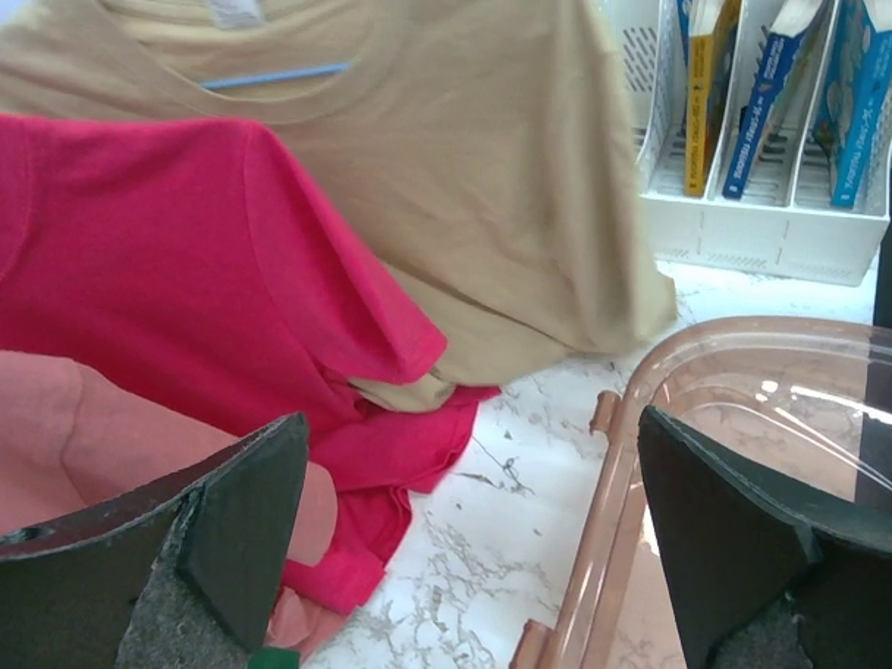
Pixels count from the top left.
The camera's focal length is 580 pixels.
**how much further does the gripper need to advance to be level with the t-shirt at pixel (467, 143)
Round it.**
30cm.

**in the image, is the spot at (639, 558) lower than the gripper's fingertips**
Yes.

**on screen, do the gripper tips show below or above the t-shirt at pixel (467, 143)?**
Below.

